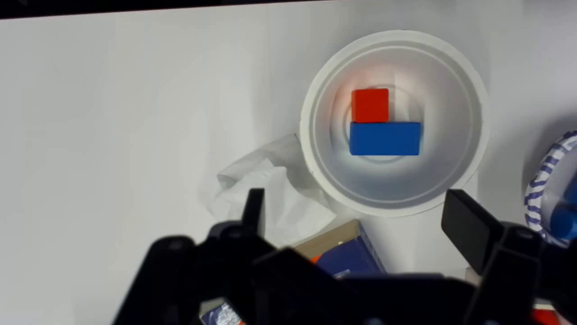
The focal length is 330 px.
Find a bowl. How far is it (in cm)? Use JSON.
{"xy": [451, 131], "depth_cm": 29.9}
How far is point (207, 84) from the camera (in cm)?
34.6
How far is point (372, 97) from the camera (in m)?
0.298
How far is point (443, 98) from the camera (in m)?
0.297
